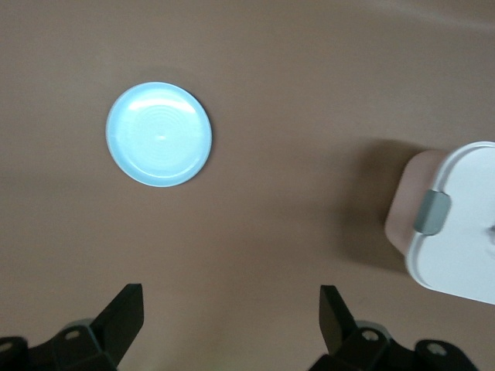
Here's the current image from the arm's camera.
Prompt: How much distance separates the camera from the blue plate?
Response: It's roughly 54.7 cm from the lens.

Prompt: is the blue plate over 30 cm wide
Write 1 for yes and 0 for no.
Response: 0

